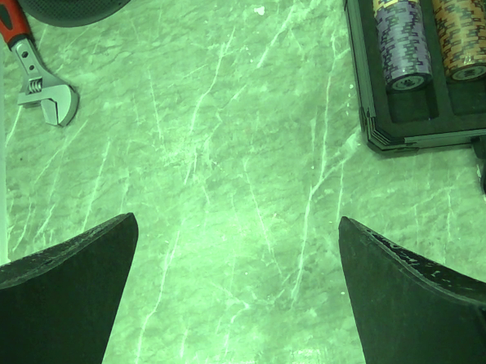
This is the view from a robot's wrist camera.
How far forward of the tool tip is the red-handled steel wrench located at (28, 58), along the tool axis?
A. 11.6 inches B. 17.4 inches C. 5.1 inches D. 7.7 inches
A.
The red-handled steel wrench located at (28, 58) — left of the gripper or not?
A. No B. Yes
B.
